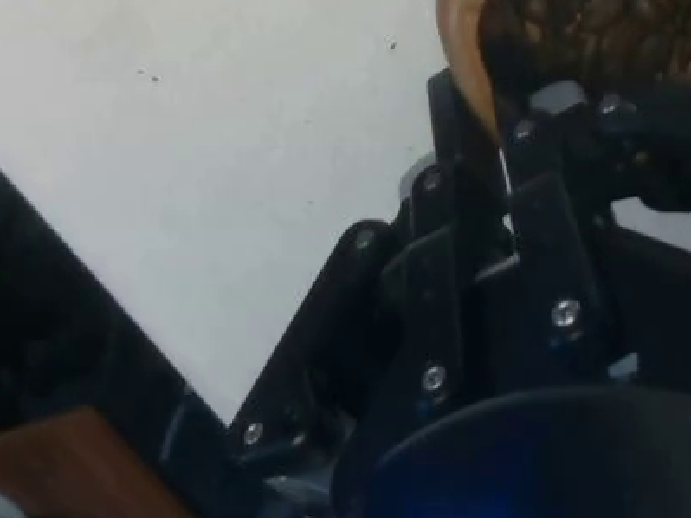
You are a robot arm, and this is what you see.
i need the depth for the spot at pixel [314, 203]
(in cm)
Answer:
approx. 56.3 centimetres
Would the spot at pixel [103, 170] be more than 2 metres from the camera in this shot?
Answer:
no
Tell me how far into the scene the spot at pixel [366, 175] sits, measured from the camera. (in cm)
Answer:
approx. 53.4 centimetres
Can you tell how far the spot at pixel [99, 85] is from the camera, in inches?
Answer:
approx. 23.0 inches
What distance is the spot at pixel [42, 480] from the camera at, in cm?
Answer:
approx. 99.2 centimetres
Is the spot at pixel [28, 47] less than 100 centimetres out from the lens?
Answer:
yes
